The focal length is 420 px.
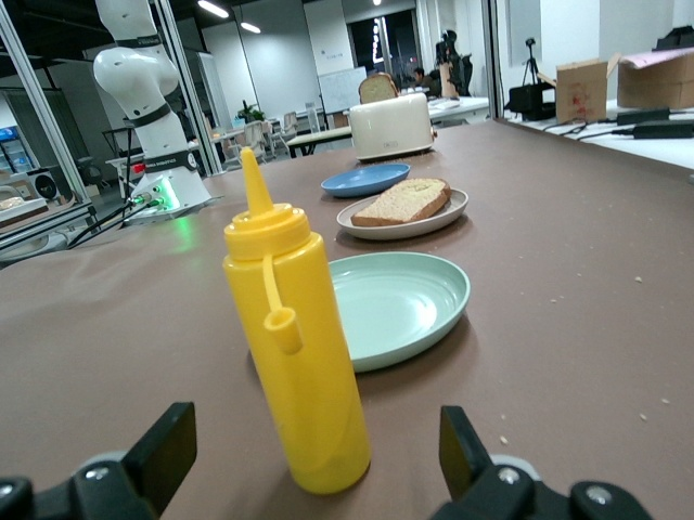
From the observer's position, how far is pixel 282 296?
0.594 ft

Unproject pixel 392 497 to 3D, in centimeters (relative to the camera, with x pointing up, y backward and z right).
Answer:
(-12.1, -21.4, 2.2)

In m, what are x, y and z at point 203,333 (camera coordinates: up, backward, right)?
(-0.073, -0.430, -0.151)

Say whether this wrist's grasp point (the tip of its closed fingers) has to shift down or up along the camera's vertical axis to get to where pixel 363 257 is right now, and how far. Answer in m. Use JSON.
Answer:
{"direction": "up", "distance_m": 0.065}

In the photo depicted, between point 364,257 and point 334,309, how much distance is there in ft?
0.879

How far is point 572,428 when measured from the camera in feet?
0.761

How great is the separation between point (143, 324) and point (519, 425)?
412 millimetres

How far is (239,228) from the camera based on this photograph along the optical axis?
18.2cm

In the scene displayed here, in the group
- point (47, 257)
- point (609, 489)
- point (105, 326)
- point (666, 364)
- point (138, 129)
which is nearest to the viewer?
point (609, 489)

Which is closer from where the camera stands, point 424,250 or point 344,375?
point 344,375

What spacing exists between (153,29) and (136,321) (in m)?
0.847

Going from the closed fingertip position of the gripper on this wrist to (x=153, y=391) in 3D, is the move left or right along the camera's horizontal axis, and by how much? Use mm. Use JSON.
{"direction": "left", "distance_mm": 153}

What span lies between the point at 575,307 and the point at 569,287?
36mm

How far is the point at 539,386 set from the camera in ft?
0.876

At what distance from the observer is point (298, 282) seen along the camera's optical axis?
183 millimetres

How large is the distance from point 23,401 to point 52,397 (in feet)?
0.096

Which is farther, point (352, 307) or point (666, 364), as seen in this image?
point (352, 307)

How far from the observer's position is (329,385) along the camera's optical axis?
0.202 m

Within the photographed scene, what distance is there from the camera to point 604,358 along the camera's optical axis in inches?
10.99

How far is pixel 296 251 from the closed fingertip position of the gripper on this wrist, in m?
0.068

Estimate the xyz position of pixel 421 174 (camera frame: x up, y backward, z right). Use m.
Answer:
(0.198, -0.955, 0.162)

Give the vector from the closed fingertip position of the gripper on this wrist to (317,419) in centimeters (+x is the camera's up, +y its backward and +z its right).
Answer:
(-1.7, -4.0, -0.5)

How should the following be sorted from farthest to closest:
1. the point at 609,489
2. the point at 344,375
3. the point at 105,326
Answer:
the point at 105,326 > the point at 344,375 > the point at 609,489

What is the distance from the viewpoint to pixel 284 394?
199 mm

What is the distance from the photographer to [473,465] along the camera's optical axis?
0.371 feet

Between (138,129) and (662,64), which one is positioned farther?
(662,64)

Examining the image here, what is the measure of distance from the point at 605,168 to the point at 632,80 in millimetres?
766
